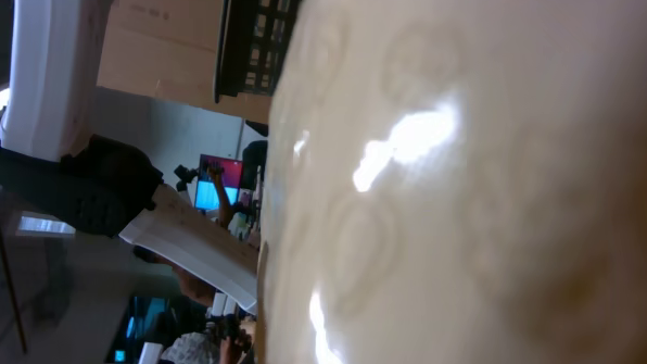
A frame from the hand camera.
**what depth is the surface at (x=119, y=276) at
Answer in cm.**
316 centimetres.

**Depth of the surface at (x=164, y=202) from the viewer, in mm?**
397 millimetres.

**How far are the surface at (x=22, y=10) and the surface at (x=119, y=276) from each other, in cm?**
344 centimetres.

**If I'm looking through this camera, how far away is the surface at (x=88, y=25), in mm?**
294 millimetres.

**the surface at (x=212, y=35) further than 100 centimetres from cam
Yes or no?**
No.

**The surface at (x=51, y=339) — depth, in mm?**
2721 millimetres.

